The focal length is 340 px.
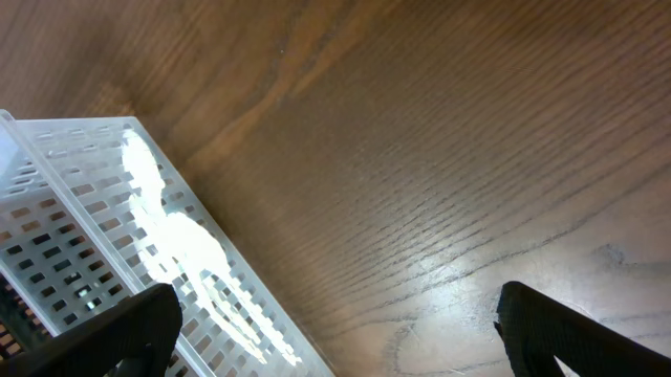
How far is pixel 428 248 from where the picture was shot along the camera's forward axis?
22.8cm

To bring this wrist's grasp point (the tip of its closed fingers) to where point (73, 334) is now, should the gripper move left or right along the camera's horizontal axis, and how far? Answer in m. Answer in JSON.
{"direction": "left", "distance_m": 0.049}

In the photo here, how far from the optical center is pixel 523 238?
0.673 ft

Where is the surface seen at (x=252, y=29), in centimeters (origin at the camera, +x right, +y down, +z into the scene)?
(-5.3, -10.3, 22.2)

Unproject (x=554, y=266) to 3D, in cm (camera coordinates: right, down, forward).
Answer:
(13.4, 4.8, 20.5)

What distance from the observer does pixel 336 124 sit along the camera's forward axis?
0.730 feet

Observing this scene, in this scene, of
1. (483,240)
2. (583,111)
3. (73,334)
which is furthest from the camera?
(483,240)

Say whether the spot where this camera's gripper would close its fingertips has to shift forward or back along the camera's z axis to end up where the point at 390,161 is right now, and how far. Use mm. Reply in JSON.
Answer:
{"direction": "forward", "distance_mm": 123}

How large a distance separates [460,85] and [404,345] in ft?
0.62

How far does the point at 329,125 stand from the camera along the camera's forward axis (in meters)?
0.22

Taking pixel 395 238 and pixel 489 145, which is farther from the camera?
pixel 395 238

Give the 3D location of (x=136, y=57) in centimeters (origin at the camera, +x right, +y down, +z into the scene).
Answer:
(-15.0, -10.0, 25.8)

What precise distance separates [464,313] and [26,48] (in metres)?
0.42

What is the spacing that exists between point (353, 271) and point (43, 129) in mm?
221

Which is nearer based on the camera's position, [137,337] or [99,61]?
[137,337]

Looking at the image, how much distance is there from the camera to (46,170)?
0.19 meters

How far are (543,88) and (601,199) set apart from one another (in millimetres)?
70

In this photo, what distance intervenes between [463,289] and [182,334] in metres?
0.18

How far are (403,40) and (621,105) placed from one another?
11.6 cm

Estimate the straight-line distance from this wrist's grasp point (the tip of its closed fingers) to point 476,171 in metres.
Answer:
0.14

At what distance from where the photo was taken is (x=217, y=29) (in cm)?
22.9

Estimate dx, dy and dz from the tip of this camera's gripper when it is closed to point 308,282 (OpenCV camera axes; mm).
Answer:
(-19, 41, 174)

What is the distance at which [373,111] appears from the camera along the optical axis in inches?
8.34

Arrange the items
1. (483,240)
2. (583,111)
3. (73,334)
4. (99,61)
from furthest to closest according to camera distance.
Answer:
(99,61)
(483,240)
(583,111)
(73,334)

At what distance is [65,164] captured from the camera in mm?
205

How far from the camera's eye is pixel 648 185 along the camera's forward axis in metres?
0.18

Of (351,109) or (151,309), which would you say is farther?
(351,109)
